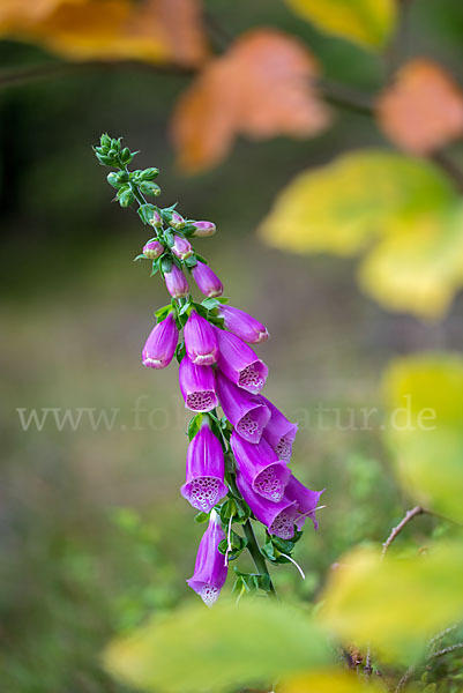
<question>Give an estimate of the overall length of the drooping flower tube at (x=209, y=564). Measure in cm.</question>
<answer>Looks like 5cm.</answer>
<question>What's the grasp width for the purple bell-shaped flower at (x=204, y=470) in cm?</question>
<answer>2cm</answer>
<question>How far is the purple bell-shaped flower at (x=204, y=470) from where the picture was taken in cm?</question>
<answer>Around 51cm.</answer>
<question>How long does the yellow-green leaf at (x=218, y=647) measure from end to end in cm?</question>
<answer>Approximately 6cm.</answer>
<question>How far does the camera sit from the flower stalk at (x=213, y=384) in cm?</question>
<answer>Around 51cm.</answer>
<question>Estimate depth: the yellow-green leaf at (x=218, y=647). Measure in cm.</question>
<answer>I'd estimate 29cm.</answer>
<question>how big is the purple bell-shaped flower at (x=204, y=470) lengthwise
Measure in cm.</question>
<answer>5cm.</answer>
